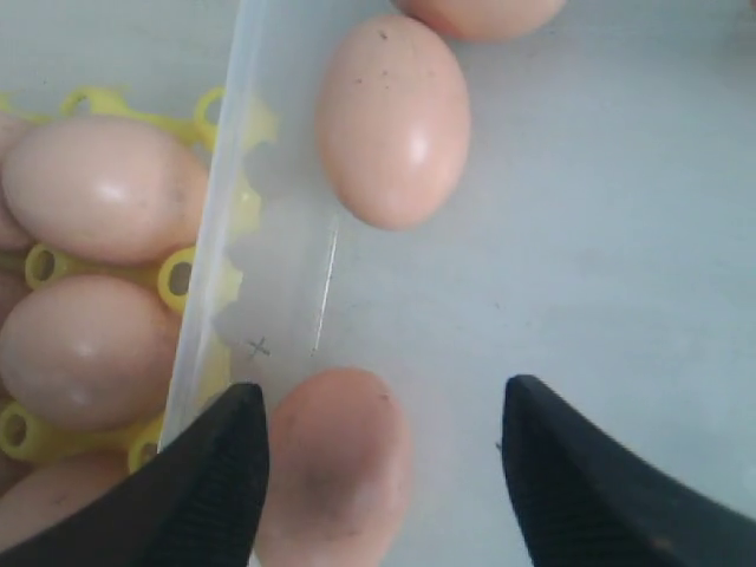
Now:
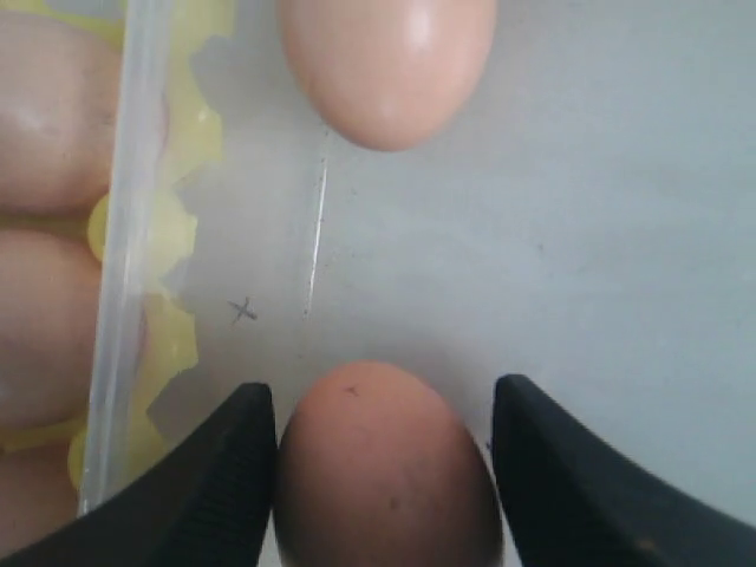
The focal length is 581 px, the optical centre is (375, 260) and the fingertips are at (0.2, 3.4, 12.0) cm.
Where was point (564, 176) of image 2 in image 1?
[519, 257]
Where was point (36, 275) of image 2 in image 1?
[123, 311]
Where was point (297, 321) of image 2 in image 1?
[306, 358]
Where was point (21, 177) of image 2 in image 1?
[115, 237]
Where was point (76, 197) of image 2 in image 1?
[151, 255]
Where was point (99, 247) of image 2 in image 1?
[166, 291]
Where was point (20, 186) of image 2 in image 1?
[114, 243]
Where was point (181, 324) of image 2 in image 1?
[221, 354]
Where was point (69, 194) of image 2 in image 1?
[147, 252]
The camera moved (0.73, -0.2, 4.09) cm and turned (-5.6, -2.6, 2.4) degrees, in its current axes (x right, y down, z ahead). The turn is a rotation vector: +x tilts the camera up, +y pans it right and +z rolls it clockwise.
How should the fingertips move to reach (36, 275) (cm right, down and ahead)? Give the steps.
In image 1: (123, 311)
Lens distortion: small
With the camera's turn undone = (123, 311) rotated by (5.6, 2.6, -2.4) degrees = (156, 263)
Disparity in x = 156 - 36 = 120 px
Pixels from centre = 156 - 375 = -219 px
Depth = (focal length × move right - pixels from centre × move ahead) / disparity = (581 × 0.73 - (-219) × 4.09) / 120 = (424.13 - (-895.71)) / 120 = 1319.84 / 120 = 11.0 cm
Right of the camera = (x - centre x) × depth / focal length = (36 - 375) × 11.0 / 581 = -6.4 cm
Down from the camera = (y - centre y) × depth / focal length = (275 - 260) × 11.0 / 581 = 0.3 cm
From the fingertips = (right, down, depth) - fingertips = (-6.4, 0.3, 11.0) - (0.2, 3.4, 12.0) = (-6.6, -3.1, -1.0) cm
Between the fingers? no
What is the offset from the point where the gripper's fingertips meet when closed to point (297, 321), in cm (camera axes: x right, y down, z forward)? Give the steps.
In image 1: (306, 358)
Lens distortion: small
With the camera's turn undone = (306, 358) rotated by (5.6, 2.6, -2.4) degrees = (336, 302)
Disparity in x = 336 - 297 = 39 px
Pixels from centre = 336 - 375 = -39 px
Depth = (focal length × move right - pixels from centre × move ahead) / disparity = (581 × 0.73 - (-39) × 4.09) / 39 = (424.13 - (-159.51)) / 39 = 583.64 / 39 = 15.0 cm
Right of the camera = (x - centre x) × depth / focal length = (297 - 375) × 15.0 / 581 = -2.0 cm
Down from the camera = (y - centre y) × depth / focal length = (321 - 260) × 15.0 / 581 = 1.6 cm
From the fingertips = (right, down, depth) - fingertips = (-2.0, 1.6, 15.0) - (0.2, 3.4, 12.0) = (-2.2, -1.8, 3.0) cm
Between the fingers? no
